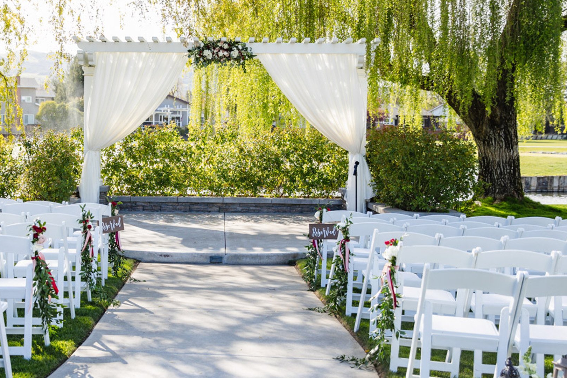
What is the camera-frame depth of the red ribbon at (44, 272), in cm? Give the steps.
Opposite edges: (35, 251), (51, 298)
Physical size across the view: about 38.1 cm
Size in the image = sqrt((51 - 35)^2 + (298 - 251)^2) = 50 px
Focal length: about 620 px
Depth = focal length * physical size / size in the image = 620 * 38.1 / 50 = 472.4 cm
